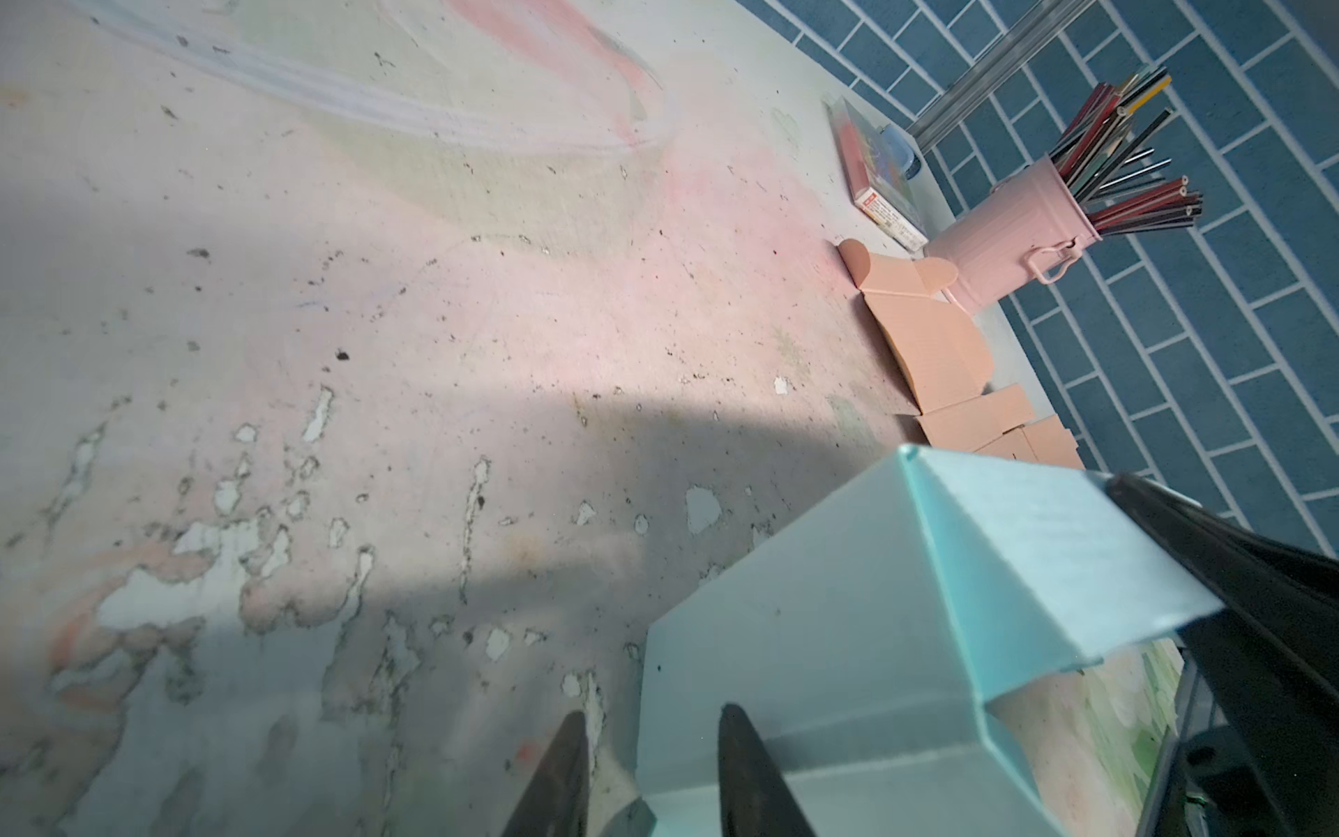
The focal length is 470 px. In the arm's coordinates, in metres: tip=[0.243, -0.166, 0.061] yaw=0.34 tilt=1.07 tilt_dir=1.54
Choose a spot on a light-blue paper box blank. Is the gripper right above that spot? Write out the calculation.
Light-blue paper box blank: pixel (969, 573)
Where the gripper would land: (539, 730)
Offset right in the picture ~ 0.025 m
Offset up in the picture ~ 0.021 m
Picture right, in the arm's axes = (cos(yaw), sin(yaw)) = (cos(0.34), sin(0.34)) = (0.943, 0.333)
Picture up, in the arm's axes = (-sin(yaw), cos(yaw)) = (-0.333, 0.943)
Move = offset right * picture right + offset up * picture up = 0.025 * (0.943, 0.333) + 0.021 * (-0.333, 0.943) = (0.017, 0.028) m
New position = tip + move = (0.243, -0.166) + (0.017, 0.028) = (0.260, -0.138) m
Length of the move = sqrt(0.017**2 + 0.028**2) = 0.033 m
Lined up (within 0.02 m)? 0.033 >= 0.02, so no
